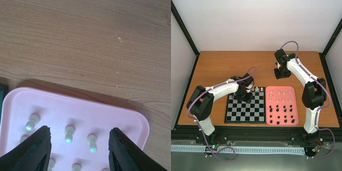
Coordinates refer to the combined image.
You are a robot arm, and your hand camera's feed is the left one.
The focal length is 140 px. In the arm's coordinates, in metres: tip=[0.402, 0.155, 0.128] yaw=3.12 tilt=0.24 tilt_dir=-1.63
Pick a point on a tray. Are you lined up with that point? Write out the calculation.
Tray: at (71, 111)
Where the gripper would land: (80, 91)
Error right in the image ≈ -0.013 m
Error up in the image ≈ -0.030 m
Image right, in the arm's axes = (cos(yaw), sin(yaw)) = (cos(3.12), sin(3.12)) = (-1.000, 0.022)
Image up, in the arm's axes = (-sin(yaw), cos(yaw)) = (-0.022, -1.000)
Move = error right × image right + error up × image up = -0.013 × (-1.000, 0.022) + (-0.030) × (-0.022, -1.000) = (0.014, 0.030) m
Goal = tip + move = (0.402, 0.155) + (0.014, 0.030) = (0.416, 0.185) m
Length of the move = √(0.014² + 0.030²) = 0.033 m
Lined up (within 0.02 m)? 0.033 ≥ 0.02, so no
